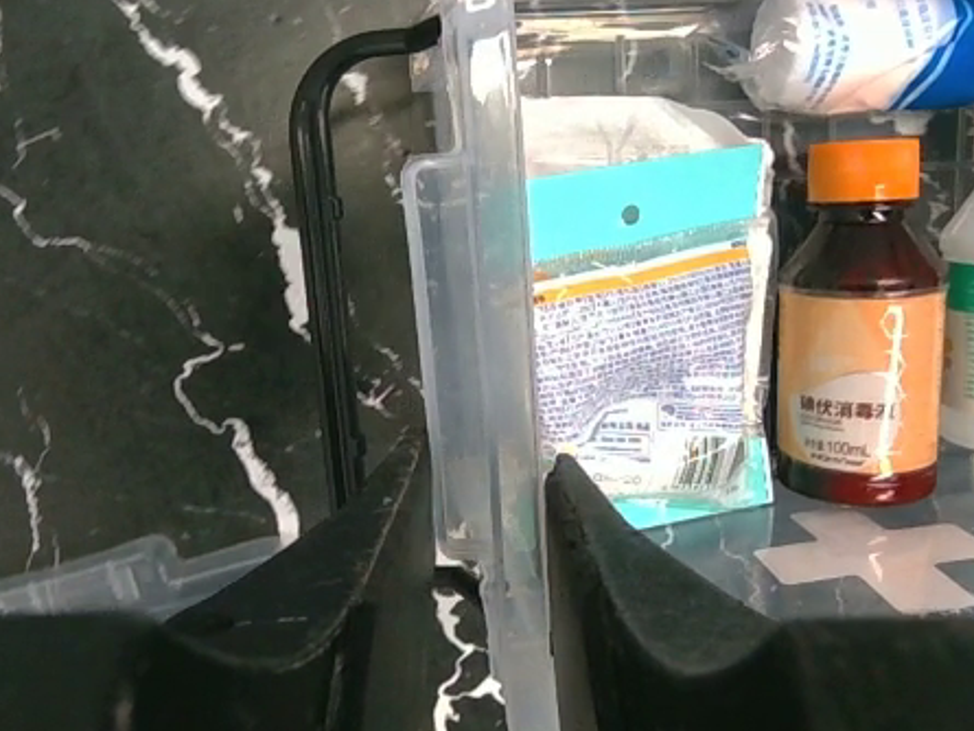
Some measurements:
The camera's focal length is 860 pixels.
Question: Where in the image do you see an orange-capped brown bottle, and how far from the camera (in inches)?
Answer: (861, 322), 8.7 inches

